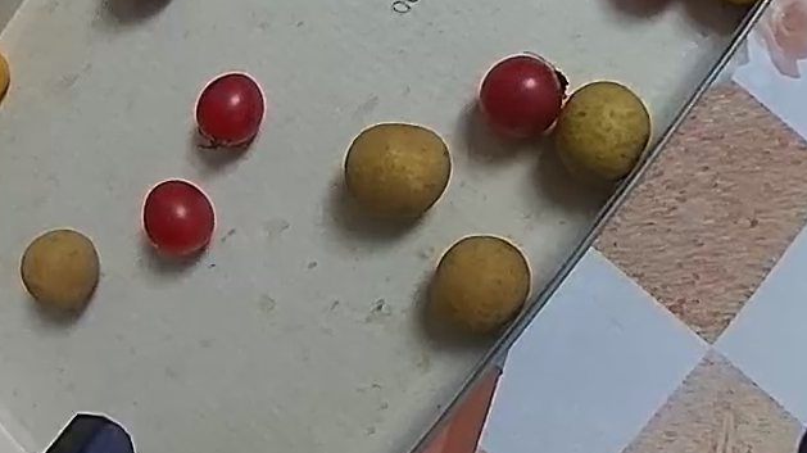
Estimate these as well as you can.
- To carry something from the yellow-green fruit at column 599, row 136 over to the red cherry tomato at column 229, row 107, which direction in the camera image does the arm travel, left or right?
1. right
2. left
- 2
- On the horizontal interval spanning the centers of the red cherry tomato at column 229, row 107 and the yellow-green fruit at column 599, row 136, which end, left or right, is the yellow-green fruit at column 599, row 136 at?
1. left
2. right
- 2
